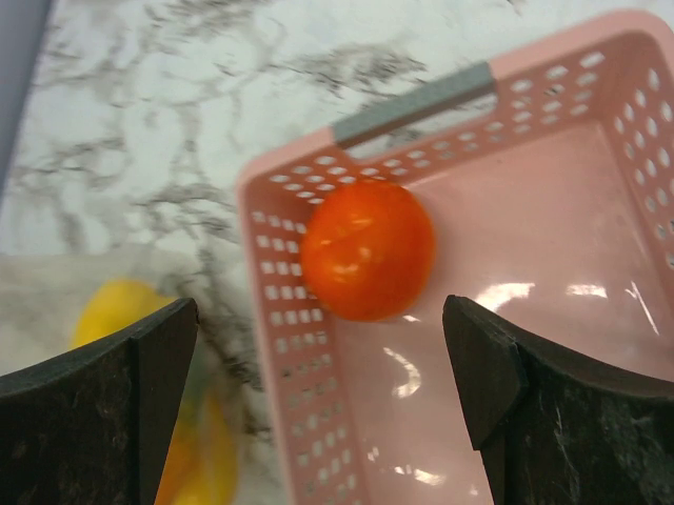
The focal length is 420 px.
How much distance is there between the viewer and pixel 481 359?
111mm

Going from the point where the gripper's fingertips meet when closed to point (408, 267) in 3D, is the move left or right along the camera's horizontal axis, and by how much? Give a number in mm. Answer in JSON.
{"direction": "right", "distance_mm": 45}

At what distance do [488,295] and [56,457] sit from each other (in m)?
0.229

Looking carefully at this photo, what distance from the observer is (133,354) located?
10.0cm

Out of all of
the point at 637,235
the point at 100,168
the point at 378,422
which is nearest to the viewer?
the point at 637,235

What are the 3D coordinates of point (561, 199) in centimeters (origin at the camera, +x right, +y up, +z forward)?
(13.2, 3.3, 24.3)

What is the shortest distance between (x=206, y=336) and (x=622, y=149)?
30.9cm

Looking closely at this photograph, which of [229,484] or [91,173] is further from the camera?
[91,173]

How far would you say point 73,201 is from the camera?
41.0 cm

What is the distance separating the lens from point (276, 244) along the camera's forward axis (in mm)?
249

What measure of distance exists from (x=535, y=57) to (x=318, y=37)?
19.4 cm

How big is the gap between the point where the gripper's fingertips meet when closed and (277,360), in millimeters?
85

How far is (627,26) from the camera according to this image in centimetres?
16.4

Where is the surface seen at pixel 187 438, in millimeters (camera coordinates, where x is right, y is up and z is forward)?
(-100, -121, 272)

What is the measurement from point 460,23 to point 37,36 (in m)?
0.488

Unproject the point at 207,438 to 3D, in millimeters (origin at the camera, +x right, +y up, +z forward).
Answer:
(-91, -128, 286)

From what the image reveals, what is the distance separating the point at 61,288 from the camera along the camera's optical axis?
404mm

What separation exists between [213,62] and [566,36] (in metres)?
0.286

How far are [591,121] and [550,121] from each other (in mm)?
27

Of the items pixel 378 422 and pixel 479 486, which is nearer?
pixel 479 486

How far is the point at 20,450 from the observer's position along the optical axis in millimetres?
65

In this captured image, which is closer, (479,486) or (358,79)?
(479,486)

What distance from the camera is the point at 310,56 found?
32.1cm

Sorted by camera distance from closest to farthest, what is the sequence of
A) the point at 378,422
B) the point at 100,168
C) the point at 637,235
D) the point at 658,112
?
the point at 658,112 → the point at 637,235 → the point at 378,422 → the point at 100,168

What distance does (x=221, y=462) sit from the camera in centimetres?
28.4

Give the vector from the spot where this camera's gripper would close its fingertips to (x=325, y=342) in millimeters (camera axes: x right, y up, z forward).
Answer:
(-2, -40, 125)

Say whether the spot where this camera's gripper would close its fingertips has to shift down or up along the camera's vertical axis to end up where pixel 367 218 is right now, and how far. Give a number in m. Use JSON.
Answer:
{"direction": "up", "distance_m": 0.038}
